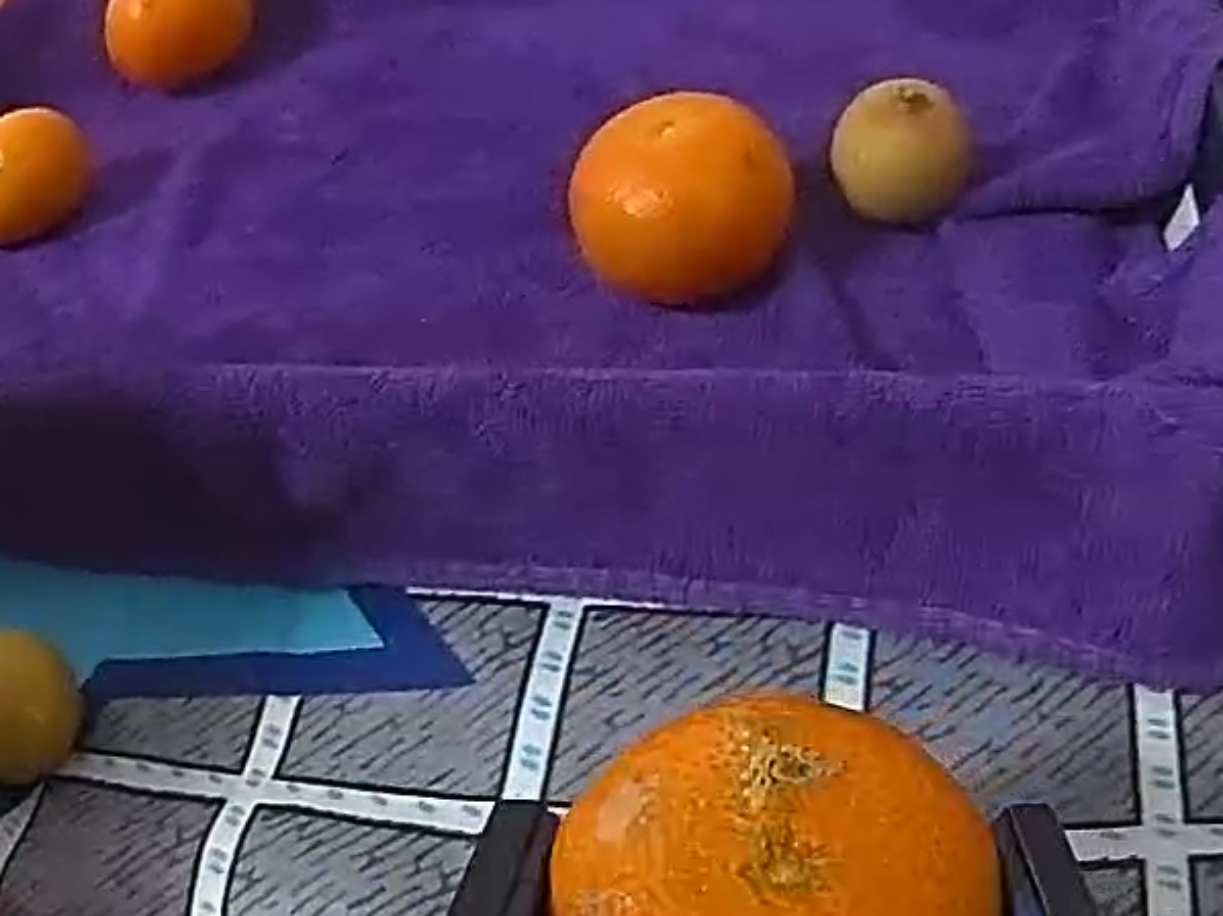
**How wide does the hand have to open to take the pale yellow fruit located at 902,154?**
27 mm

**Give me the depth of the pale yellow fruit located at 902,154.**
219 mm

